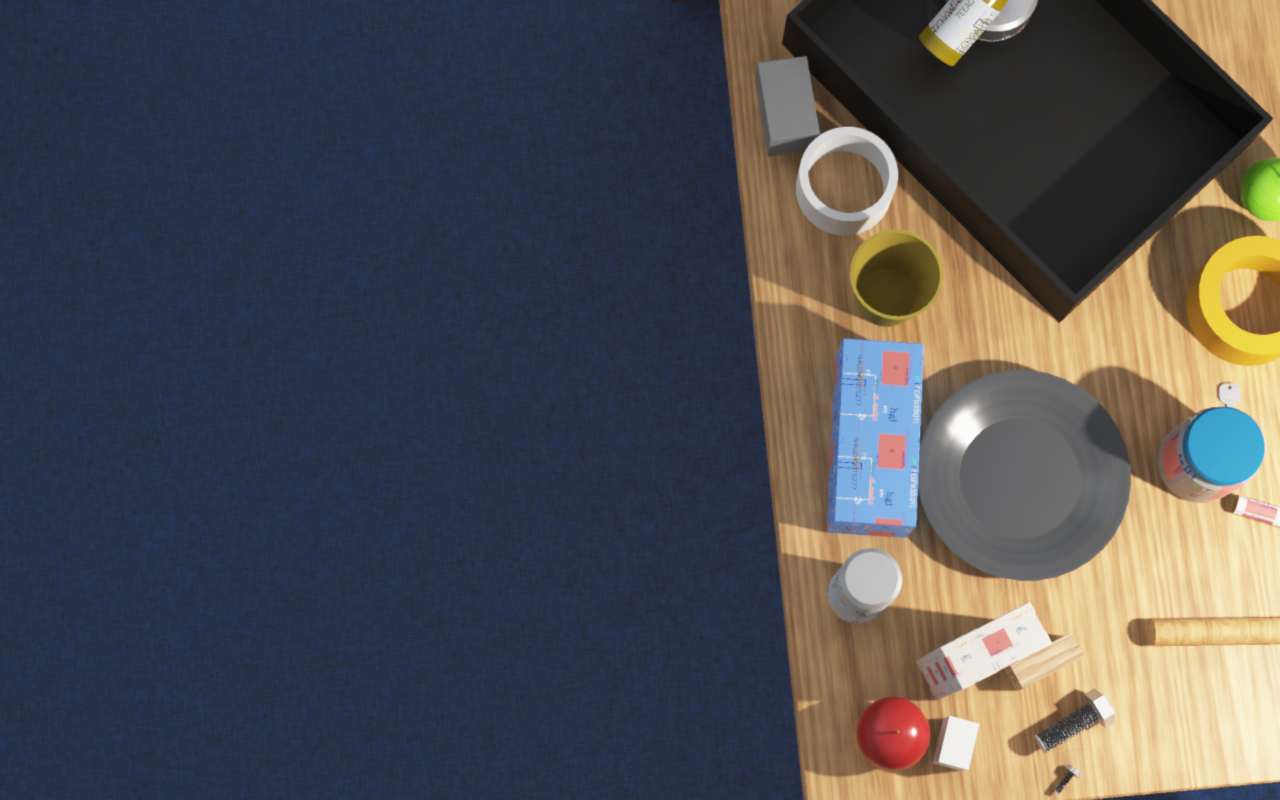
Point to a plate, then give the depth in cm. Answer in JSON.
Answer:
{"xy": [1024, 475], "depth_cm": 194.0}

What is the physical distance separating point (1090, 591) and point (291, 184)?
1.330m

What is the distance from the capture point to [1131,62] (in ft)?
6.630

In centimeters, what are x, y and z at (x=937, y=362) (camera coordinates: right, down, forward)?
(28.0, -3.5, 196.5)

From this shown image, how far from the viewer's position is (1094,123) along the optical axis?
2.009m

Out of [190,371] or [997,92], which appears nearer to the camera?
[997,92]

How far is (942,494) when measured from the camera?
192.7 centimetres

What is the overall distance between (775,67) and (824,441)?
356mm

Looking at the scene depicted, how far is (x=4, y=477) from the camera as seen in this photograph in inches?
107.25

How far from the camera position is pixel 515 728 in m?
2.660

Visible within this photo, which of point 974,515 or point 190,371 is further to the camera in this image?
point 190,371

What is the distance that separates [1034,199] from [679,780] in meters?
0.993

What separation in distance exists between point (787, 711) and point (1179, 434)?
92.1 centimetres

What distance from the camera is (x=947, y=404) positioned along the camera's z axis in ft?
6.340

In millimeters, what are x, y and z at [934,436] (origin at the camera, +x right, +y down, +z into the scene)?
(272, 34, 1930)

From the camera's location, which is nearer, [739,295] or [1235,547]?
[1235,547]

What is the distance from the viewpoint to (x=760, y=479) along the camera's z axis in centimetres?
272.3

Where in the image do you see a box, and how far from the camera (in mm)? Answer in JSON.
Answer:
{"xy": [983, 651], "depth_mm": 1752}

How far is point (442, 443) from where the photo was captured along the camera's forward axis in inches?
107.59
